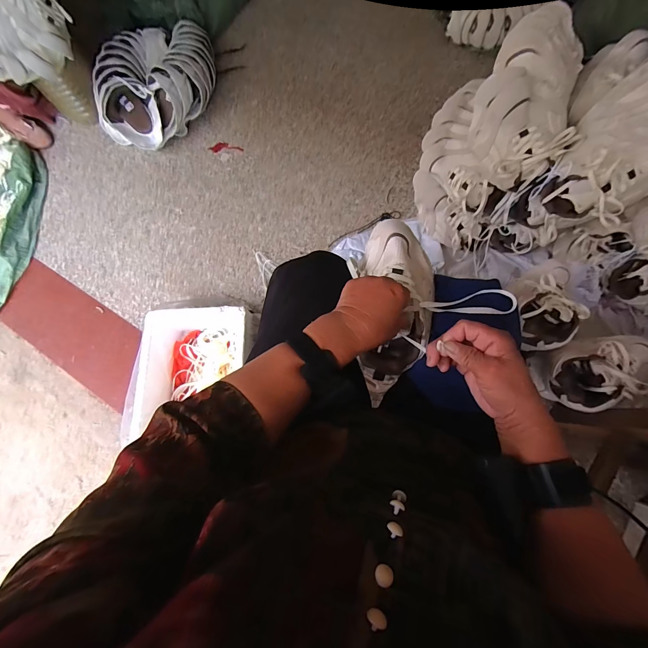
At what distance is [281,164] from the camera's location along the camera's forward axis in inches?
41.45

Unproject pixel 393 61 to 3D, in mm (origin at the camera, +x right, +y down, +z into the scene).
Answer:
(250, -944, 1131)

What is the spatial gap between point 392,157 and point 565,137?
0.53 metres

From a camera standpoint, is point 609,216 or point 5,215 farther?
point 5,215

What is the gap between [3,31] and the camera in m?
0.75

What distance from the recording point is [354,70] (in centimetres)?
113.0

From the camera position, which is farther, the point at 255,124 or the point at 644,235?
the point at 255,124

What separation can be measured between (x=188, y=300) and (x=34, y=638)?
83.3 cm

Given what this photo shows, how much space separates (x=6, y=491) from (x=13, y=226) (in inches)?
32.00

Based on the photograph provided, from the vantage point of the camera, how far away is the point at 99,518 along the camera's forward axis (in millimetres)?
186

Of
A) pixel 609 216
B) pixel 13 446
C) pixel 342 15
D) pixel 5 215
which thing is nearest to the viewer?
pixel 609 216

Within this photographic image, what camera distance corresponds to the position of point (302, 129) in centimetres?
107.8

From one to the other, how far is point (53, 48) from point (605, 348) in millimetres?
1466

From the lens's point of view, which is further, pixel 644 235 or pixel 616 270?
pixel 616 270

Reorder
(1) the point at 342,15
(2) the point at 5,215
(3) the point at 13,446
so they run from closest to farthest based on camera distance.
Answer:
(3) the point at 13,446 → (2) the point at 5,215 → (1) the point at 342,15

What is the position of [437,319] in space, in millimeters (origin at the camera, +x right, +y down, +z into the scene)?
(162, -6, 450)

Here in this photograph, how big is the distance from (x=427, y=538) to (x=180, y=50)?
1.41 metres

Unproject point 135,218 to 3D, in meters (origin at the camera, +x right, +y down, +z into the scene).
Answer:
(-0.625, -0.349, 1.040)

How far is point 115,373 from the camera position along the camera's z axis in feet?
3.03

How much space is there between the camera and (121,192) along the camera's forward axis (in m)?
1.06

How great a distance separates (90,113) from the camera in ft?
3.50

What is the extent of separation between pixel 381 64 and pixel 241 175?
66.0 centimetres

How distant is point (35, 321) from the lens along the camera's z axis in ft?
3.21
